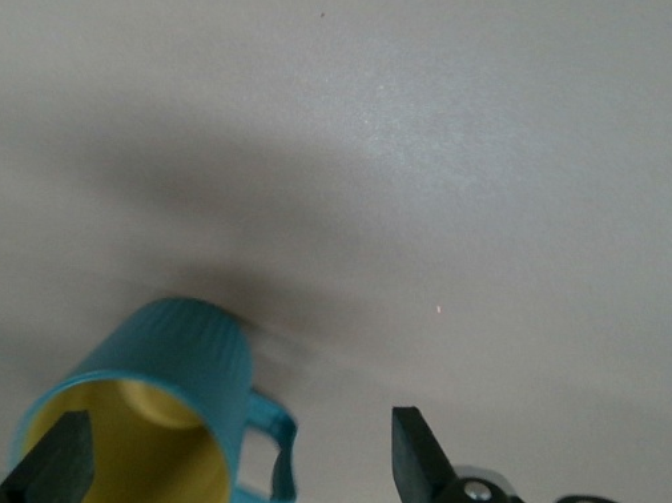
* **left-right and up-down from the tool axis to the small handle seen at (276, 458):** right by 1.2 centimeters, down by 7.9 centimeters
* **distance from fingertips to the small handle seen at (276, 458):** 13.6 centimeters
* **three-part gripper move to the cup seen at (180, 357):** left by 2.8 centimeters, up by 0.3 centimeters, forward by 4.7 centimeters
